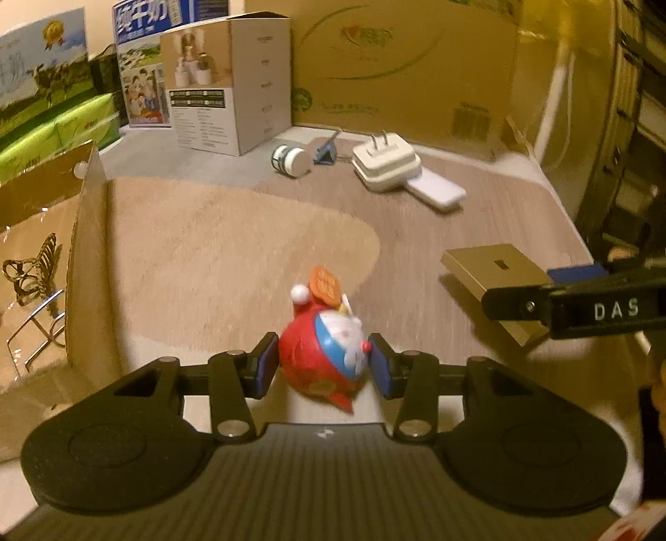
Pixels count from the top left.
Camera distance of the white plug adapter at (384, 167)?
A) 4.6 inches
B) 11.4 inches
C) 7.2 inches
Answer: B)
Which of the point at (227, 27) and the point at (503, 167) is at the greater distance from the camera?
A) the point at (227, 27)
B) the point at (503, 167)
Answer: B)
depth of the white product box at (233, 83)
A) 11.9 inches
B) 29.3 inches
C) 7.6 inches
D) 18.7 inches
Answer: A)
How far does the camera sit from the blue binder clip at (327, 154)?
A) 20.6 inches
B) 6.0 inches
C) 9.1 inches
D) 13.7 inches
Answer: D)
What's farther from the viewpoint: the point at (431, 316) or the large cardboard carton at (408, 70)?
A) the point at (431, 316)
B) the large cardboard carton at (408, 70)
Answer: B)
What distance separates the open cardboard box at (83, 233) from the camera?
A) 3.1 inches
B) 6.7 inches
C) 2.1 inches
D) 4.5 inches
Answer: B)
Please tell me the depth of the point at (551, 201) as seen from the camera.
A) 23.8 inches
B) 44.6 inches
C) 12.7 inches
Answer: C)
